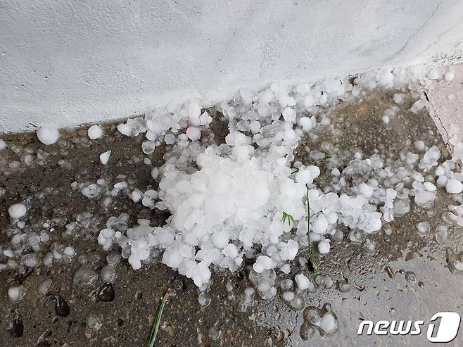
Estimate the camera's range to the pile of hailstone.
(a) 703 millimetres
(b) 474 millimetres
(b) 474 millimetres
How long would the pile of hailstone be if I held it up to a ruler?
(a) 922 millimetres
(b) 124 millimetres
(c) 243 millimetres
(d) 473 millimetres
(c) 243 millimetres
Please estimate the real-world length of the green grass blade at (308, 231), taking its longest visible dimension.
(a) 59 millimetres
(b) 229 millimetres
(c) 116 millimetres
(a) 59 millimetres
